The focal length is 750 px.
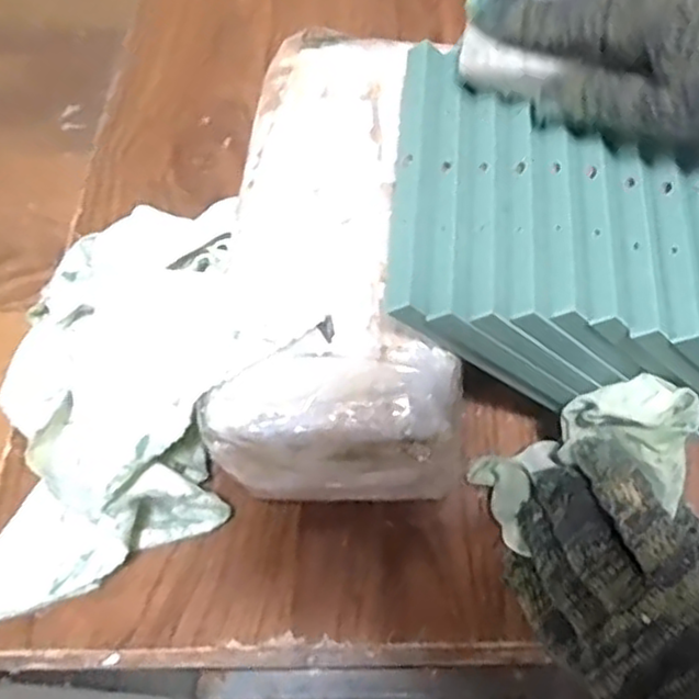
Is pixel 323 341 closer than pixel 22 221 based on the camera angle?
Yes

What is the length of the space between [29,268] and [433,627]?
0.304 meters

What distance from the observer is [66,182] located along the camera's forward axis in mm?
496

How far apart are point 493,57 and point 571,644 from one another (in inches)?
10.41

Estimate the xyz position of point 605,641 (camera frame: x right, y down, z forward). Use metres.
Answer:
(0.113, 0.128, 0.326)

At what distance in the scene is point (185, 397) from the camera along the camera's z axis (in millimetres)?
330

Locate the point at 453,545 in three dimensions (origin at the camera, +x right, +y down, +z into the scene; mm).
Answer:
(54, 97, 383)

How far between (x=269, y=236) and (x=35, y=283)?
0.184 meters

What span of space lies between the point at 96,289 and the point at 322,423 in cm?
16.2

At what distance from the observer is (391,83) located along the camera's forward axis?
37.8cm

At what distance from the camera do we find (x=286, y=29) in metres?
0.546

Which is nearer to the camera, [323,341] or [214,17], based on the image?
[323,341]

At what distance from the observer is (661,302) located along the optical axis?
0.917 ft

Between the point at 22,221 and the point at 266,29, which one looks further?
the point at 266,29

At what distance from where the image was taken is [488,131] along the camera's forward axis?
31.9 centimetres

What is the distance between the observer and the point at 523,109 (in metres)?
0.322

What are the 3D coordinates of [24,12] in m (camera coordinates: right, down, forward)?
(-0.225, -0.241, 0.569)

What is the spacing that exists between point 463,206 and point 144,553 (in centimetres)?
22.3

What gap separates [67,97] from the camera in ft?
1.741

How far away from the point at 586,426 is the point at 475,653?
0.119 meters

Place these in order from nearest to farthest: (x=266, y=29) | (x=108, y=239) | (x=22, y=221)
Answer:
(x=108, y=239) < (x=22, y=221) < (x=266, y=29)

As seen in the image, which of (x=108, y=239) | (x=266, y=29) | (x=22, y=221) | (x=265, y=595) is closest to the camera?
(x=265, y=595)

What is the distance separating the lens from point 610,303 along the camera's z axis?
281mm
